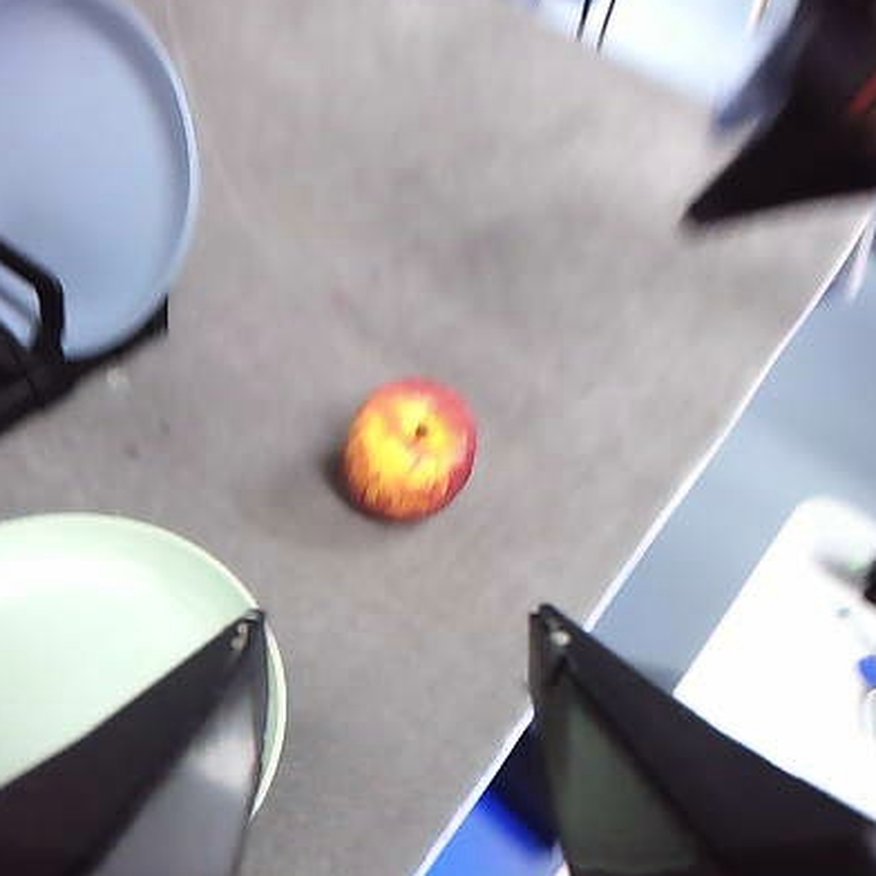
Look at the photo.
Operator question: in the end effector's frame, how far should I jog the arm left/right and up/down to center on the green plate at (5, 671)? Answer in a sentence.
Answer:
To line the gripper up with the green plate at (5, 671) in its own frame, it should move 183 mm to the left and 194 mm down.
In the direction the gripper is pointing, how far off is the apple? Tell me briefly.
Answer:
Roughly 379 mm ahead of the tips.
